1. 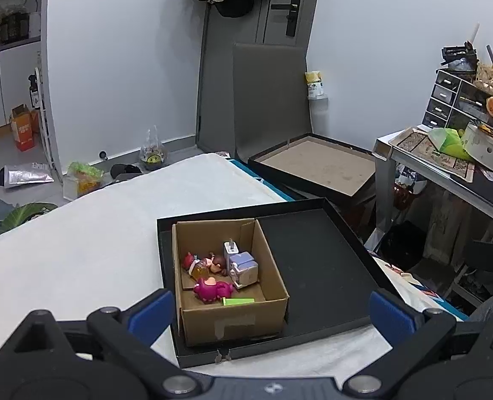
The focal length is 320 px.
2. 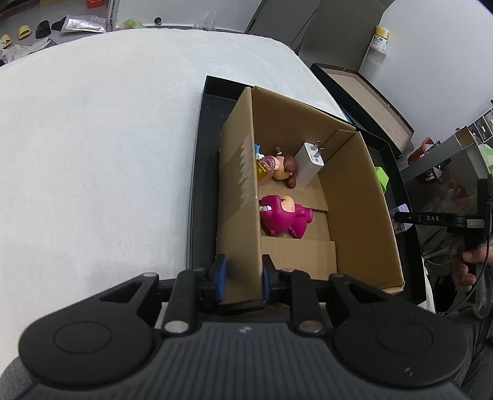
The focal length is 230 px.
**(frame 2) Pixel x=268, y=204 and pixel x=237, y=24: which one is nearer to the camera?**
pixel x=268, y=204

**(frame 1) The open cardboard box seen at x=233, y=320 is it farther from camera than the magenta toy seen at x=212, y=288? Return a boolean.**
false

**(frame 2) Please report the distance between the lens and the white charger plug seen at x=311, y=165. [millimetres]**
about 258 millimeters

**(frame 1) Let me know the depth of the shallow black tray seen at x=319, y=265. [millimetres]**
about 627 millimeters

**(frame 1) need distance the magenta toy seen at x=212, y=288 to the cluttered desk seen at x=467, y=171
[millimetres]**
about 580 millimeters

